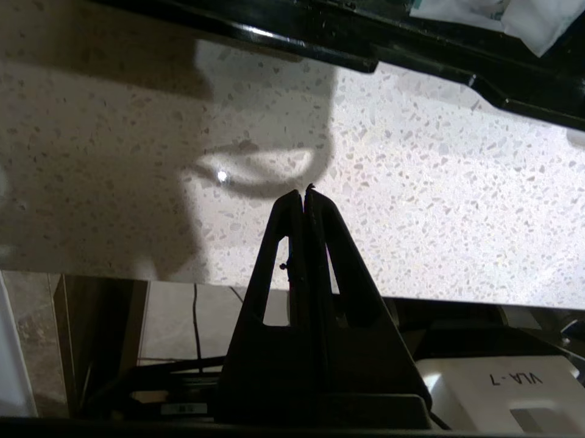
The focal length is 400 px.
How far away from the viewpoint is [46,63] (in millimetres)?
140

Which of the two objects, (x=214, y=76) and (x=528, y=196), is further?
(x=528, y=196)

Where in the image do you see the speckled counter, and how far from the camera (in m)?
(459, 213), 0.232 m

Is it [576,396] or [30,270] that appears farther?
[576,396]

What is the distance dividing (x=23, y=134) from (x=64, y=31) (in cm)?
4.7

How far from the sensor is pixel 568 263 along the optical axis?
28.4 centimetres

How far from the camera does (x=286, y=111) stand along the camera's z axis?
17.1cm

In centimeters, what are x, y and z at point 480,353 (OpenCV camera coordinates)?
(20.5, 14.8, 44.5)

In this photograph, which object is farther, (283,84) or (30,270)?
(30,270)

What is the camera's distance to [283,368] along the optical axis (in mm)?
77

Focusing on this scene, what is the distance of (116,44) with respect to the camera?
14.1cm

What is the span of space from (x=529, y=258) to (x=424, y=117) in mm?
148

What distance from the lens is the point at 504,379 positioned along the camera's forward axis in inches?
16.75

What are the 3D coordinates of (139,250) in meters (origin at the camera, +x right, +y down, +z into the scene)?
(-0.081, 0.017, 0.206)

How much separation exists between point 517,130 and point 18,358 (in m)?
0.569

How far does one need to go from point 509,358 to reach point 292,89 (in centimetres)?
42.8

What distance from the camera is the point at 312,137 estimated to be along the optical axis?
182mm

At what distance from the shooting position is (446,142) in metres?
0.198
